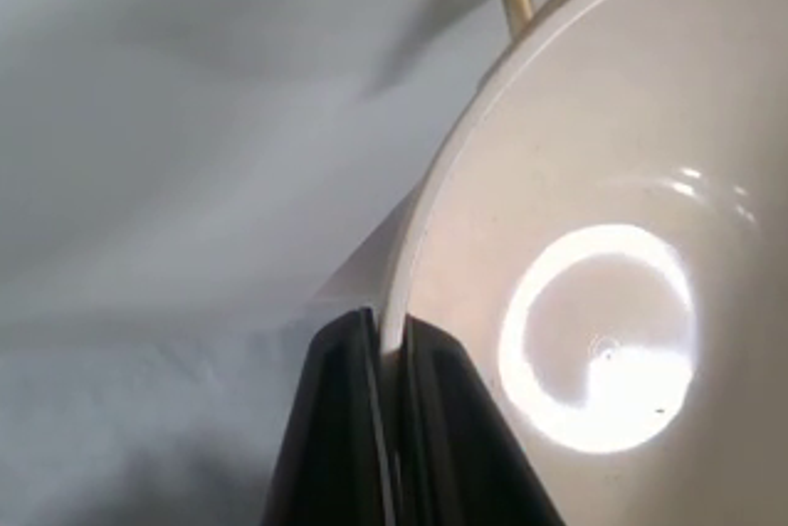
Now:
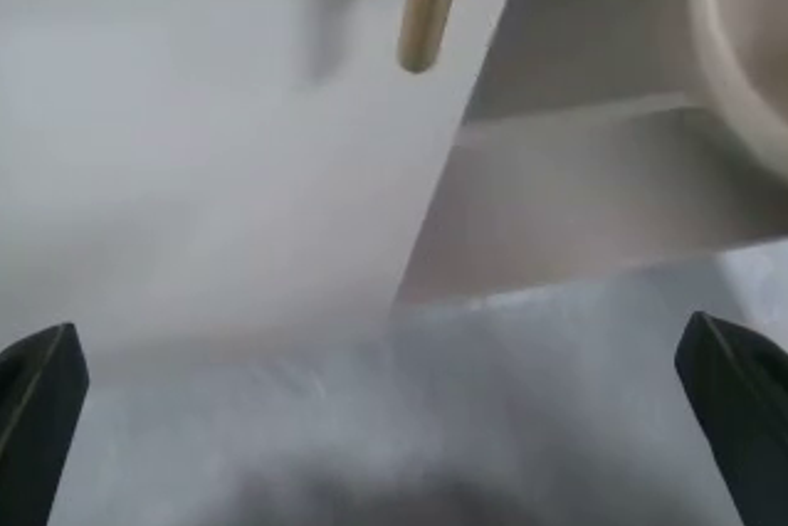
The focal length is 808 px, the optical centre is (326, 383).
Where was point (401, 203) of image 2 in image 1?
[371, 208]
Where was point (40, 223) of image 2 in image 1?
[65, 183]
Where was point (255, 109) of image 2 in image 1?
[310, 111]
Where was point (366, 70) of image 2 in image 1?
[412, 93]
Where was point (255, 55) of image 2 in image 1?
[339, 67]
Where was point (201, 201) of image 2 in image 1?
[215, 183]
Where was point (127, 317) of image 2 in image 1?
[77, 284]
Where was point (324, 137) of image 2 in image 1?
[348, 142]
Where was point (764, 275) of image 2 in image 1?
hidden
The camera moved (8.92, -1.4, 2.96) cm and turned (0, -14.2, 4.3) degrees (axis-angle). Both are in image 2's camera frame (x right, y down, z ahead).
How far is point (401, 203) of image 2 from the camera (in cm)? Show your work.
Same point in image 1: (371, 208)
Lens distortion: small
Corrected for the turn = (371, 208) rotated by (0, 14.2, -4.3) degrees = (565, 190)
Shift in x = 565 − 401 = 164 px
Pixels from centre = 565 − 326 = 239 px
Depth = (focal length × move right − pixels from centre × move ahead) ÷ shift = (808 × 8.92 − 239 × 2.96) ÷ 164 = (7207.36 − 707.44) ÷ 164 = 6499.92 ÷ 164 = 39.6 cm
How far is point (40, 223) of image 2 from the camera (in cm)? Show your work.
Same point in image 1: (65, 183)
Lens distortion: small
Corrected for the turn = (65, 183) rotated by (0, 14.2, -4.3) degrees = (260, 205)
Shift in x = 260 − 40 = 220 px
Pixels from centre = 260 − 326 = -66 px
Depth = (focal length × move right − pixels from centre × move ahead) ÷ shift = (808 × 8.92 − (-66) × 2.96) ÷ 220 = (7207.36 − (-195.36)) ÷ 220 = 7402.72 ÷ 220 = 33.6 cm
